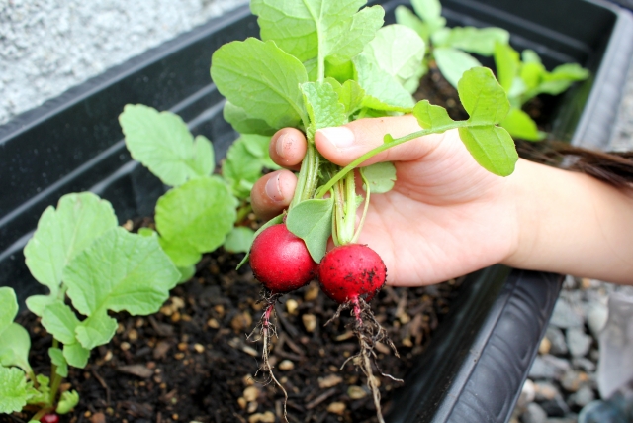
Of the pair the radish at <279, 278> and the growing radish plant at <196, 185>, the one farther out is the growing radish plant.
The estimate for the length of the radish at <279, 278> is 7.8 centimeters.
The growing radish plant at <196, 185> is approximately 8.9 centimeters in width.
The radish leaf at <64, 240> has a depth from the camera of 35.6 centimeters.
Edge to edge, the radish at <279, 278> spans 2.4 centimeters.
